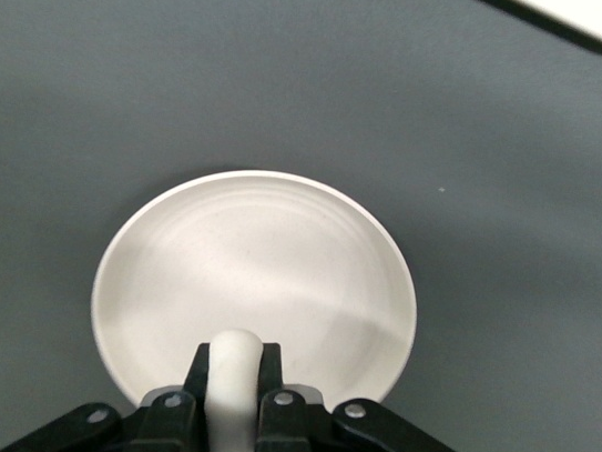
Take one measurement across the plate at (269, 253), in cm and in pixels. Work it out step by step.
Actual span ≈ 19.3 cm
Edge pixels: (94, 286), (413, 289)
Span in the image = √((413 - 94)² + (289 - 286)²) = 319 px
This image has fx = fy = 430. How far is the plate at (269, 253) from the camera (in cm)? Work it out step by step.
Depth = focal length × actual span / span in the image = 430 × 19.3 / 319 = 26.0 cm
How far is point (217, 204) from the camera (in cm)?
26.5
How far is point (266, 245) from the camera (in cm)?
27.6
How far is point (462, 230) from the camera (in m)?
0.275
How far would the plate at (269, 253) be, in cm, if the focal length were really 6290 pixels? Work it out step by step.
Depth = focal length × actual span / span in the image = 6290 × 19.3 / 319 = 380.6 cm
